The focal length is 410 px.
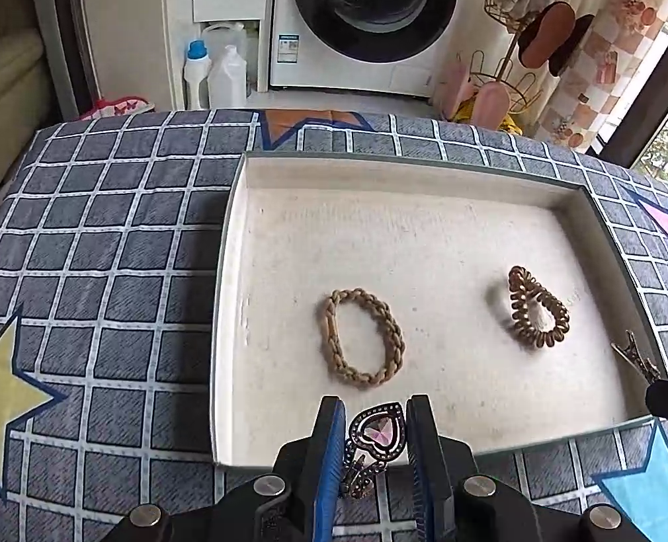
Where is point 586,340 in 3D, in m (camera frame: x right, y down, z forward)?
(0.185, 0.049, 0.255)

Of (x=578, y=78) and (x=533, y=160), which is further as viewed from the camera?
(x=578, y=78)

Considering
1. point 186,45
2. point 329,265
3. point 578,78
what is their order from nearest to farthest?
1. point 329,265
2. point 578,78
3. point 186,45

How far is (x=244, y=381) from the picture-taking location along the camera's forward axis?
0.221m

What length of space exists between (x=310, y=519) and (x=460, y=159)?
34.9 centimetres

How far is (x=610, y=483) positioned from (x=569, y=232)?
0.712 feet

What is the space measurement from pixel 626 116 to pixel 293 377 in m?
1.289

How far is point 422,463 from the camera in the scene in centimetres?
8.0

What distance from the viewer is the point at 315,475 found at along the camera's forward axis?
76 mm

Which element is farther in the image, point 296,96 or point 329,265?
point 296,96

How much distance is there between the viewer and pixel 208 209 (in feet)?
0.968

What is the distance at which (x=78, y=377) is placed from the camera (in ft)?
0.691

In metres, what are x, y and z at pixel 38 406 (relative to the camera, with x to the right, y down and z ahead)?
(-0.189, 0.079, 0.196)

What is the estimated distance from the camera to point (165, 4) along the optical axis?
803 mm

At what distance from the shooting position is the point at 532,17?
0.946 meters

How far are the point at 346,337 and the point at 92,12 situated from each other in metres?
1.010

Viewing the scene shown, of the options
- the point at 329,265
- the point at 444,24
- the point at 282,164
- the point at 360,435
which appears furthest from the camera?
the point at 444,24

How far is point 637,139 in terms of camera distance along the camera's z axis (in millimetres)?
953

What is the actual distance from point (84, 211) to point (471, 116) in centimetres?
124.4

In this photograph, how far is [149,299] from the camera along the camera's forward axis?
24.8 centimetres

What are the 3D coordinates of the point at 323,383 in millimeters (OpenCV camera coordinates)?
(-7, 63, 224)

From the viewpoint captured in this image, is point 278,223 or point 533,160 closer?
point 278,223

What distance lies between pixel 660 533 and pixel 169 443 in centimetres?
33.2
